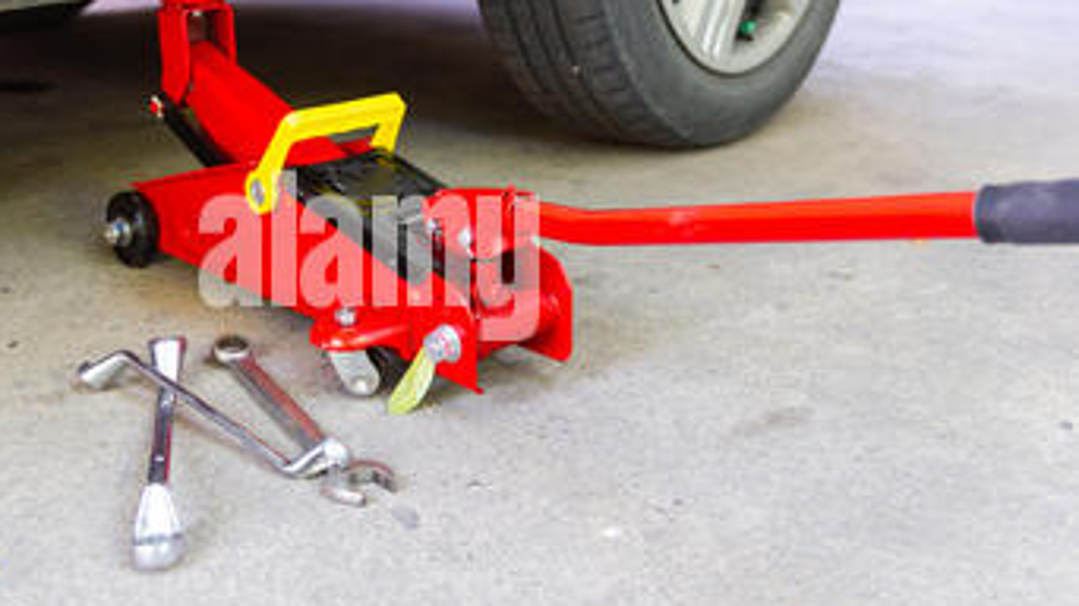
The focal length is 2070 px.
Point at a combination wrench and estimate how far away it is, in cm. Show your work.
Location: (222, 421)
Edges: (83, 364), (345, 465)
Span in the image = sqrt((345 - 83)^2 + (465 - 364)^2) = 281 px
True span: about 19.2 cm
Depth = focal length * true span / span in the image = 2070 * 19.2 / 281 = 141.4 cm
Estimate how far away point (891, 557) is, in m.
1.31
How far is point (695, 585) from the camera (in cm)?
128.8
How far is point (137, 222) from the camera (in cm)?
176.0
